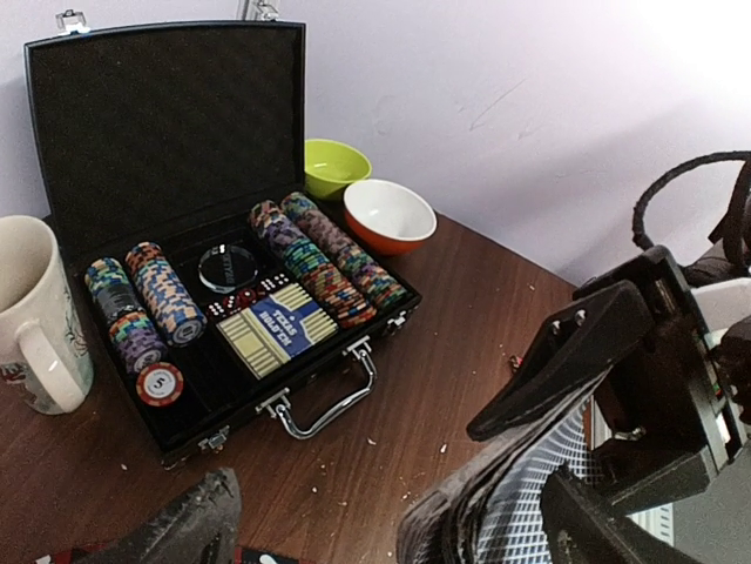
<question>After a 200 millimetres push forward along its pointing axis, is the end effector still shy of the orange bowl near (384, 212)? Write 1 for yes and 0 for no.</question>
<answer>1</answer>
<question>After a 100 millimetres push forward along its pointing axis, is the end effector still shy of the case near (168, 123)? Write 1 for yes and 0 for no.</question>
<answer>1</answer>
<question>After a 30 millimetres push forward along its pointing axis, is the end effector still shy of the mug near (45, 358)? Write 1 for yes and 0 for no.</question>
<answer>1</answer>
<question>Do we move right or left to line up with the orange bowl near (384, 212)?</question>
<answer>Left.</answer>
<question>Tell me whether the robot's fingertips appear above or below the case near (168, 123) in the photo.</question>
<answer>Below.</answer>
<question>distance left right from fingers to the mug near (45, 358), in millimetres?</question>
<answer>Left: 187 millimetres.</answer>
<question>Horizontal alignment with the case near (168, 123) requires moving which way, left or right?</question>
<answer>Left.</answer>
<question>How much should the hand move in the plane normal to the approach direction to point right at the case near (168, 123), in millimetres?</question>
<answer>Left: 216 millimetres / up: 101 millimetres.</answer>
